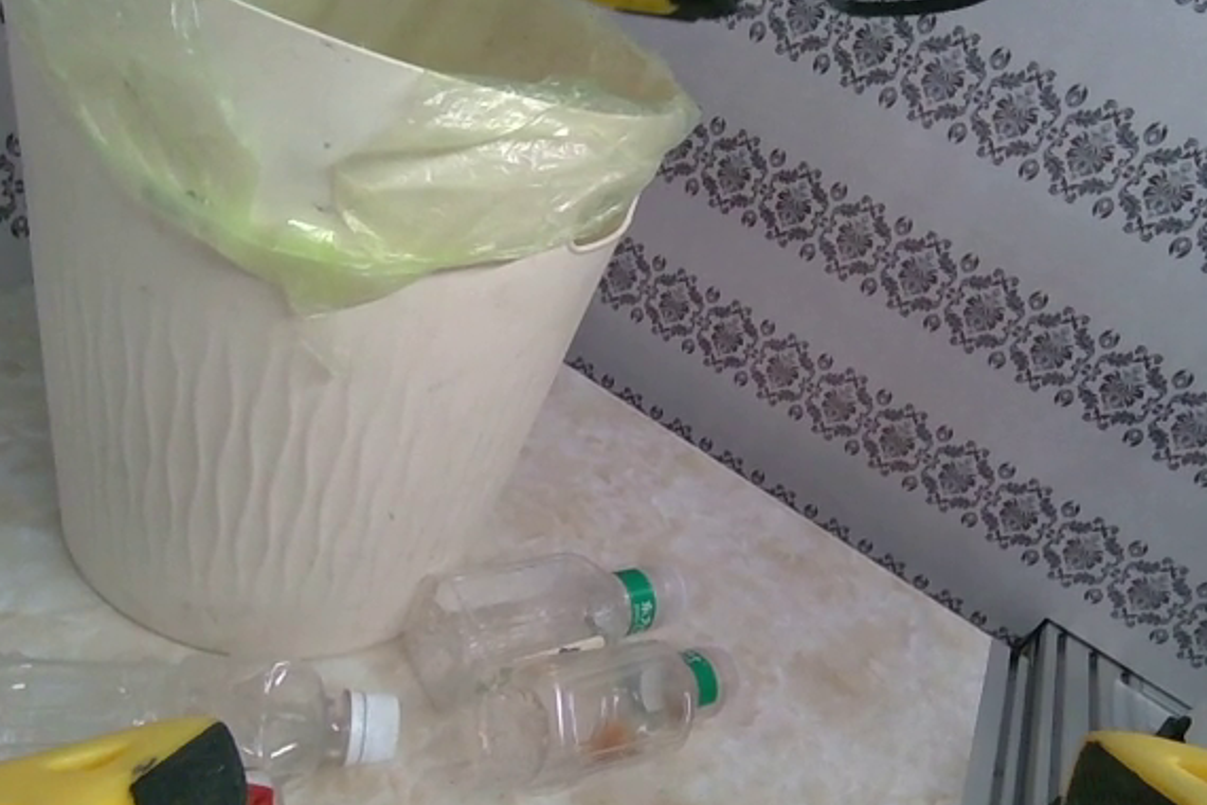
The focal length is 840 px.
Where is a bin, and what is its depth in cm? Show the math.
Position in the image: (272, 460)
Edges: (42, 327), (602, 268)
Span in the image = √((602 − 42)² + (327 − 268)²) = 563 px
Physical span ≈ 21.9 cm
Distance from the camera = focal length × physical span ÷ span in the image = 840 × 21.9 ÷ 563 = 32.7 cm
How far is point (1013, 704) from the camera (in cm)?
61.8
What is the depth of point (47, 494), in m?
0.436
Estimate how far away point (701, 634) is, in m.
0.549
